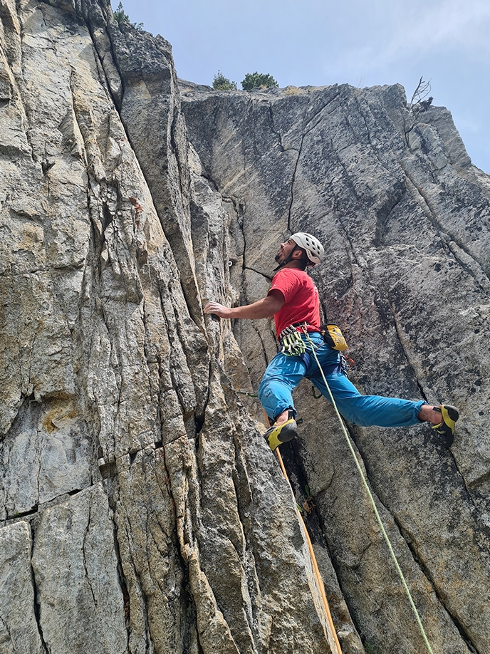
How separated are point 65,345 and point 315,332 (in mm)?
2966

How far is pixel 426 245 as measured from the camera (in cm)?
690

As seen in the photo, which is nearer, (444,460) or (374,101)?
(444,460)

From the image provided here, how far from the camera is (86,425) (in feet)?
14.8

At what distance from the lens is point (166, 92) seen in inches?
284

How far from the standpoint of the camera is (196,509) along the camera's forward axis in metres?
4.29

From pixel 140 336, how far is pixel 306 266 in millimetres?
3216

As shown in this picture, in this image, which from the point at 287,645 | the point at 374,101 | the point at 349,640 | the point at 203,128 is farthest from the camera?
the point at 203,128

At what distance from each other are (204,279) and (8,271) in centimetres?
259

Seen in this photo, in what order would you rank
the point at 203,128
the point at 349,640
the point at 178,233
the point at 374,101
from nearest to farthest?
the point at 349,640
the point at 178,233
the point at 374,101
the point at 203,128

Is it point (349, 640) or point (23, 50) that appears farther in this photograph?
point (23, 50)

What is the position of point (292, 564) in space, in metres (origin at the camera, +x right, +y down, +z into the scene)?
(0.46, 2.29, 4.44)

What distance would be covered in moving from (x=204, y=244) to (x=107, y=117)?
2260 millimetres

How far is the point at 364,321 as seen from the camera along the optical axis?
6613 mm

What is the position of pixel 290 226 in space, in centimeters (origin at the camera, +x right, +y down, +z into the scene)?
(87, -189, 850)

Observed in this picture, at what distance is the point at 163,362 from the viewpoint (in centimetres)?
492

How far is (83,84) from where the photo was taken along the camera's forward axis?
262 inches

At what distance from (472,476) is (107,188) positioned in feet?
18.1

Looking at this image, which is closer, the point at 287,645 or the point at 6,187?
the point at 287,645

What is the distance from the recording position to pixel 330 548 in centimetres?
550

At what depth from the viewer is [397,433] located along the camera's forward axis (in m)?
5.74

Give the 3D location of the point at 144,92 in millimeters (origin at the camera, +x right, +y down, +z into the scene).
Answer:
(-1594, -3733, 7192)

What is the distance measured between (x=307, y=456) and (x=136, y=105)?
5.82m
